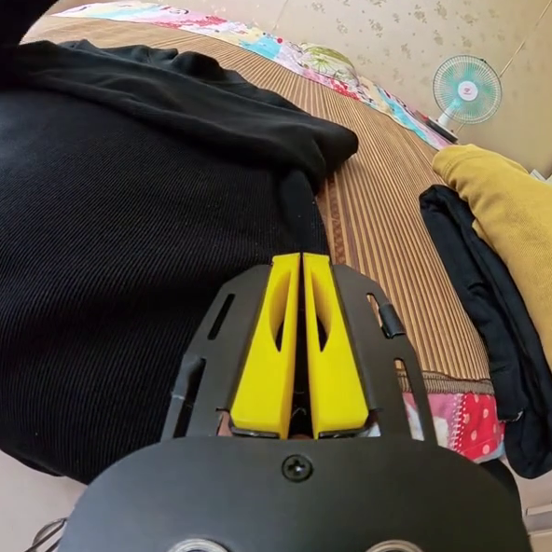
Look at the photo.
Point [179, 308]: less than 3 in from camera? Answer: no
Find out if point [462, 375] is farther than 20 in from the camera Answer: no
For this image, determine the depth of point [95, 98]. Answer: 9.7 in
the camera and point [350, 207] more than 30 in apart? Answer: no
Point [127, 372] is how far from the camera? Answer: 5.2 in
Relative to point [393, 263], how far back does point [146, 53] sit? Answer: 4.1 in
